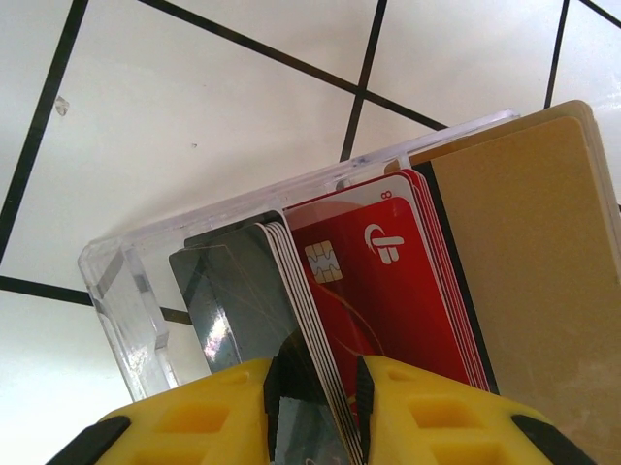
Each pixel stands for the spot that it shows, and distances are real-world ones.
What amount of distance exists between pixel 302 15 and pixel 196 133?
0.06 m

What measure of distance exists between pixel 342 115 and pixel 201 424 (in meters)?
0.12

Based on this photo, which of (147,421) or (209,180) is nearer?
(147,421)

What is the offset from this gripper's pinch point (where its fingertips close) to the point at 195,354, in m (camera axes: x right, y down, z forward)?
(-0.041, 0.006, 0.037)

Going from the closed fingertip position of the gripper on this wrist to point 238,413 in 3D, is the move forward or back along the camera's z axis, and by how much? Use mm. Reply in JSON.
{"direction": "back", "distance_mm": 27}

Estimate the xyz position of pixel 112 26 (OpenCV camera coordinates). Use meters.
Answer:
(-0.064, -0.068, 0.122)

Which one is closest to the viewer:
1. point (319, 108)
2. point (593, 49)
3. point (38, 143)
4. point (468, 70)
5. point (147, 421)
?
point (147, 421)

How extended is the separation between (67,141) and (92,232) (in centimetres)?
2.9

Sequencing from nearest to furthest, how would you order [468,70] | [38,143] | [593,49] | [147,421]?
[147,421], [38,143], [468,70], [593,49]

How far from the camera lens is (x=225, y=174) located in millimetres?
134

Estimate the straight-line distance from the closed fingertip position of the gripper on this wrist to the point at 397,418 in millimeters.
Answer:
33

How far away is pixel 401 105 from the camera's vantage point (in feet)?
0.53

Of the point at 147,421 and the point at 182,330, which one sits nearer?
the point at 147,421

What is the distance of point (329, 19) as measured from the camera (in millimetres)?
149

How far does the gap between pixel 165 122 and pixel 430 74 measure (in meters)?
0.11

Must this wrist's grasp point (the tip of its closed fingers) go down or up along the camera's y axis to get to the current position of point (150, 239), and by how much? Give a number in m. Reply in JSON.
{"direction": "up", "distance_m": 0.033}

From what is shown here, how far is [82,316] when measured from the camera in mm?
118

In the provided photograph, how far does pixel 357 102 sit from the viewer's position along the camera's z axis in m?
0.15

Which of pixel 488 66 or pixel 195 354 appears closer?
pixel 195 354

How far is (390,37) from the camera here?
15.9 cm

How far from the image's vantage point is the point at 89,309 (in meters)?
0.12

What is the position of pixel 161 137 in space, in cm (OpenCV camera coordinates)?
(-5.0, -3.3, 12.7)

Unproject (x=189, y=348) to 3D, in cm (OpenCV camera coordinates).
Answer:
(-4.1, 3.8, 12.9)

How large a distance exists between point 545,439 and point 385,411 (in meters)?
0.02

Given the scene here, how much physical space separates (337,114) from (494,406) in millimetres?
116

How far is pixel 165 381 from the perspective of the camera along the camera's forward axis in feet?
0.41

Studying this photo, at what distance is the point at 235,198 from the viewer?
0.444ft
